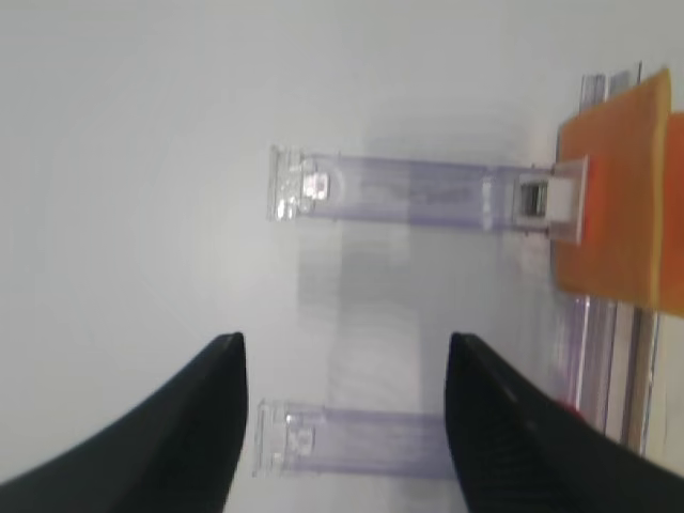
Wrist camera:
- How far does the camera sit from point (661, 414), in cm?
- 29.3 centimetres or so.
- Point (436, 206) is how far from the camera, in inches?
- Close to 11.3 inches.
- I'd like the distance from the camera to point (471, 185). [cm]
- That's 28.6 centimetres.
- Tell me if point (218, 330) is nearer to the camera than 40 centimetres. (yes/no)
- Yes.
